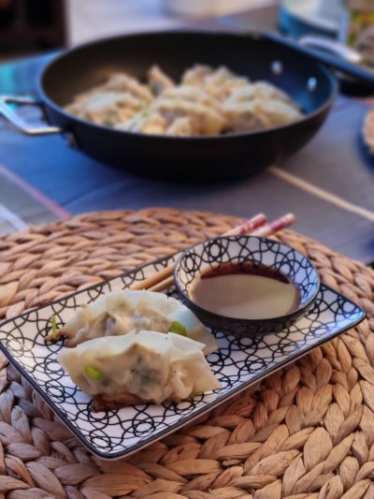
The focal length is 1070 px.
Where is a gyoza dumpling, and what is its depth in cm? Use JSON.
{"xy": [133, 317], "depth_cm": 62.9}
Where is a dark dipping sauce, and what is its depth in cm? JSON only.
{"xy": [245, 291], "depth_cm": 66.5}
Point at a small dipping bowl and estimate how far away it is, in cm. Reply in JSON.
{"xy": [247, 264], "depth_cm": 68.7}
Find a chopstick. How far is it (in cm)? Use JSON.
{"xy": [237, 230], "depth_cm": 72.1}
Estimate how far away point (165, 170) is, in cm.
83.0
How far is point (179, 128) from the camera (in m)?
0.874
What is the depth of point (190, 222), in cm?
77.8
